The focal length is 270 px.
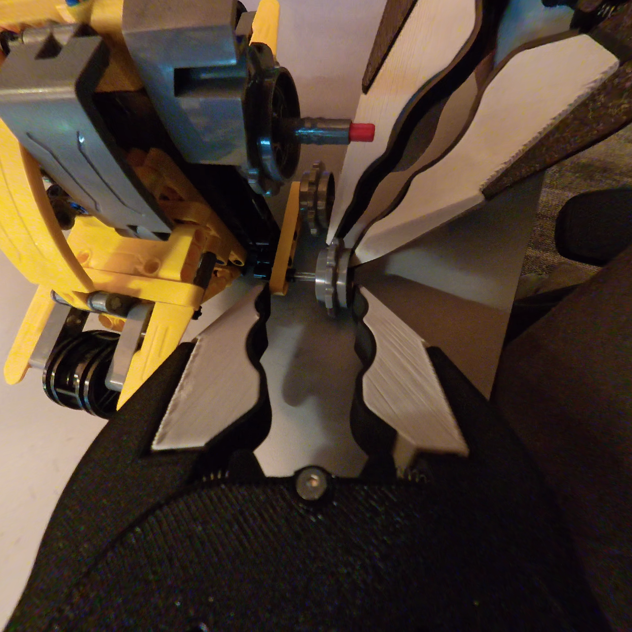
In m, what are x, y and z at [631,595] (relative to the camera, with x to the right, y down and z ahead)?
(0.097, 0.086, 0.082)

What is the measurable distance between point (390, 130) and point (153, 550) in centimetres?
14.0

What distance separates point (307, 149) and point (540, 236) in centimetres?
107.8

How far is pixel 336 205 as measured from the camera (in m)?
0.13

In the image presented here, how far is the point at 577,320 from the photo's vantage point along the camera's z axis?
0.11 m

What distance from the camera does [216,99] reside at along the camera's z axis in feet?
0.20

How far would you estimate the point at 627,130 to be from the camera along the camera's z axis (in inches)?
38.87

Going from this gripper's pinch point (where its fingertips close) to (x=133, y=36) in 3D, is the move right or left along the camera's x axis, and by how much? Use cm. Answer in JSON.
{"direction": "left", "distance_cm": 3.5}

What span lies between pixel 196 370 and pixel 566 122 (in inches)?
5.30

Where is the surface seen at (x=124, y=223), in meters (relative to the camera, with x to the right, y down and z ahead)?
(-0.056, -0.027, 0.078)

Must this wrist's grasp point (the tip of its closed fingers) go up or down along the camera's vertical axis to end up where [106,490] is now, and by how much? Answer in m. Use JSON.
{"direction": "down", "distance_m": 0.050}

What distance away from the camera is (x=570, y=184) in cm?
95.0

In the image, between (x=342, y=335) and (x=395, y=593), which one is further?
(x=342, y=335)

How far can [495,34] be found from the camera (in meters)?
0.10

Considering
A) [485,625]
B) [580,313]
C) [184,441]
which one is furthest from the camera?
[580,313]

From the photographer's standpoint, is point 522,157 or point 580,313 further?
point 580,313

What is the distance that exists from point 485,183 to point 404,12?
67 millimetres

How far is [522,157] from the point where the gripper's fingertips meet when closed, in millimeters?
101

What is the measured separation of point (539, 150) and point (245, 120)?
0.294ft

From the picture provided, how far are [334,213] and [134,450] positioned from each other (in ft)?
0.39

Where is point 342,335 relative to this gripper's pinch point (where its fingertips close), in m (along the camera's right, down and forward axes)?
(0.015, 0.026, 0.001)

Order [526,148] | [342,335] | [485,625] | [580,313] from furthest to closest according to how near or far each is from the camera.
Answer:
[342,335]
[580,313]
[526,148]
[485,625]

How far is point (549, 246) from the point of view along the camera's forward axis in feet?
2.96

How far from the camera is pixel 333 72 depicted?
0.21 metres

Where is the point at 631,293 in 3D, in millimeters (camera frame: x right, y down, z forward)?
(112, -8, 94)

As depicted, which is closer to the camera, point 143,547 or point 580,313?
point 143,547

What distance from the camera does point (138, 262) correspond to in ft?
0.32
